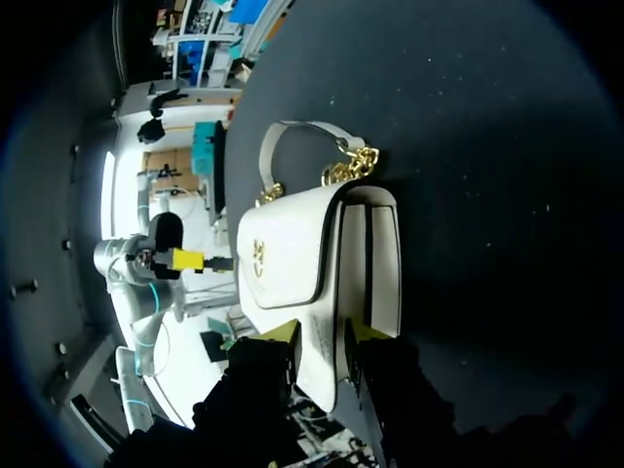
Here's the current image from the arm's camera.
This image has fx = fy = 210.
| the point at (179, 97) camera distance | 202.1cm |
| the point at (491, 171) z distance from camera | 6.4cm |
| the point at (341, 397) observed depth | 19.1cm |
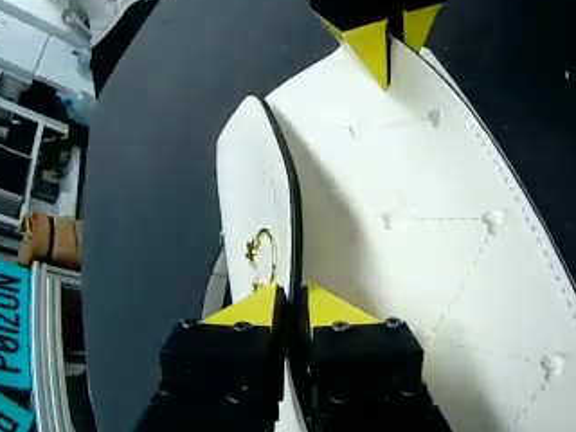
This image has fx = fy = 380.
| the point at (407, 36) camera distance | 14.9cm |
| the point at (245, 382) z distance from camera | 7.8cm |
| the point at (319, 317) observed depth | 9.9cm |
